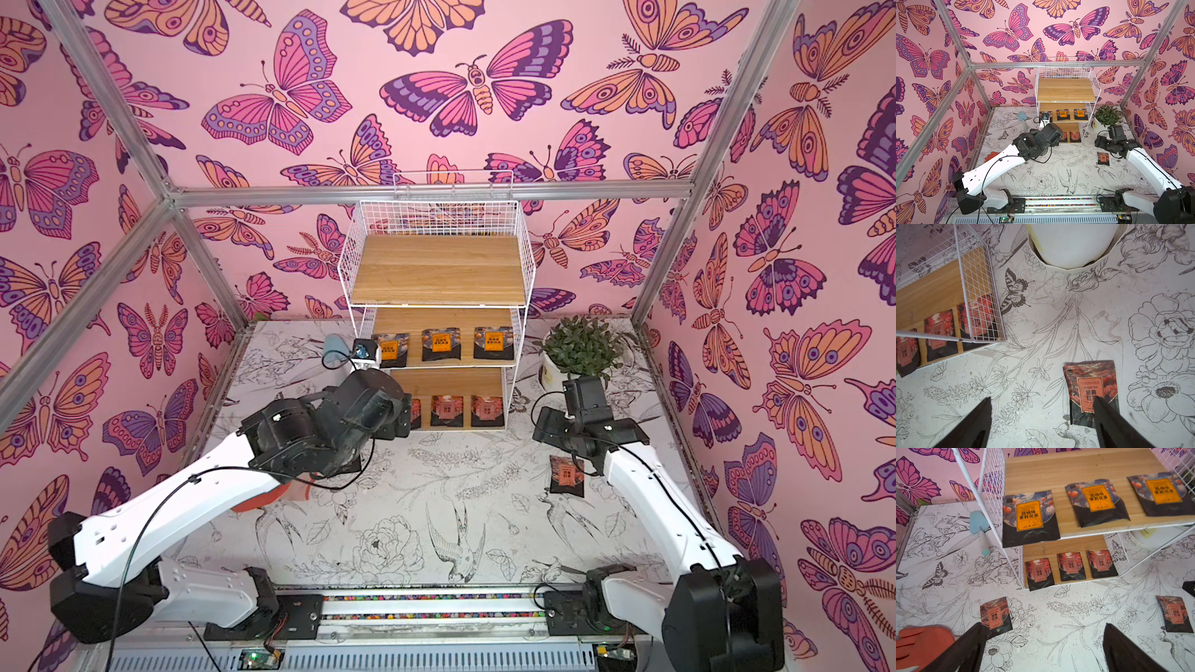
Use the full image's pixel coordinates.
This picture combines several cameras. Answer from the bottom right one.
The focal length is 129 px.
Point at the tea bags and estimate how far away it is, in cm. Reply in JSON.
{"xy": [1097, 500], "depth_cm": 19.9}
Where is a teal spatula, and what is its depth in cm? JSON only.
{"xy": [977, 522], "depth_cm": 48.9}
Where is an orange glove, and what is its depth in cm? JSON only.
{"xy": [916, 645], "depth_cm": 32.4}
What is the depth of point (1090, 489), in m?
0.21
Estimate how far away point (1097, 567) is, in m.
0.40
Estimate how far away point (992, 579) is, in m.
0.41
